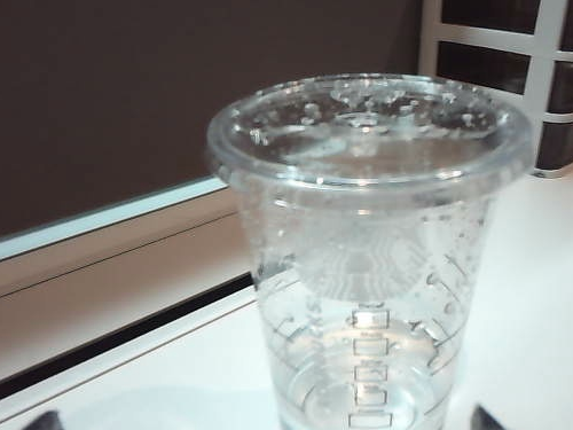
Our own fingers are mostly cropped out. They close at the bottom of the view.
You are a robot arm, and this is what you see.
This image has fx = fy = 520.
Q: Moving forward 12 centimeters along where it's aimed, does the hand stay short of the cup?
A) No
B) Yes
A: A) No
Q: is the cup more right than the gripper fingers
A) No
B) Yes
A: B) Yes
